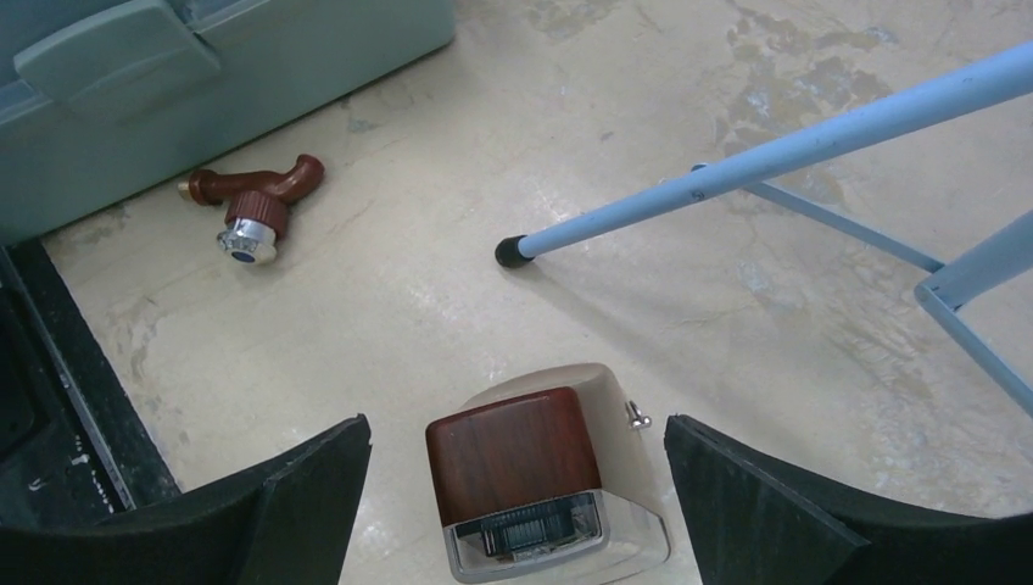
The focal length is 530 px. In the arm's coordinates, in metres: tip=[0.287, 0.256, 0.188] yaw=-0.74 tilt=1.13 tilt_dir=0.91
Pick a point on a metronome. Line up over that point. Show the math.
Metronome: at (536, 482)
Where the gripper would land: (517, 429)
Error right in the picture ~ 0.009 m
Error up in the picture ~ -0.015 m
Picture right, in the arm's axes = (cos(yaw), sin(yaw)) = (cos(-0.74), sin(-0.74)) = (0.738, -0.674)
Picture up, in the arm's axes = (-sin(yaw), cos(yaw)) = (0.674, 0.738)
Move = error right * picture right + error up * picture up = 0.009 * (0.738, -0.674) + (-0.015) * (0.674, 0.738) = (-0.003, -0.017) m
Goal = tip + move = (0.287, 0.256) + (-0.003, -0.017) = (0.284, 0.239) m
Length of the move = sqrt((-0.003)**2 + (-0.017)**2) = 0.017 m
Lined up before the move (within 0.02 m)? 0.017 < 0.02, so yes
